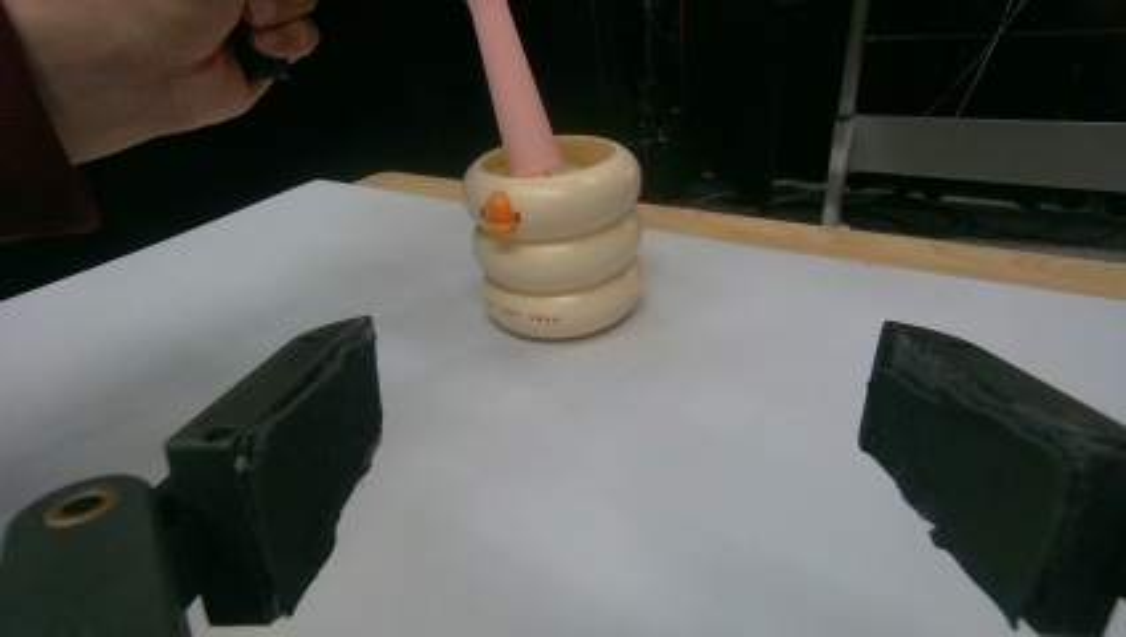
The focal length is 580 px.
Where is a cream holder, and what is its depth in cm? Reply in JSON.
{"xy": [556, 234], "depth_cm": 30.4}
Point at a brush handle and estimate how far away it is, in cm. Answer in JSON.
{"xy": [519, 104], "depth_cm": 30.4}
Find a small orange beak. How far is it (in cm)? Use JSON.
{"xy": [503, 218], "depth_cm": 29.7}
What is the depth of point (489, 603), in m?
0.206
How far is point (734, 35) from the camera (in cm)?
166.5
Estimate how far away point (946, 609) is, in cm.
18.7
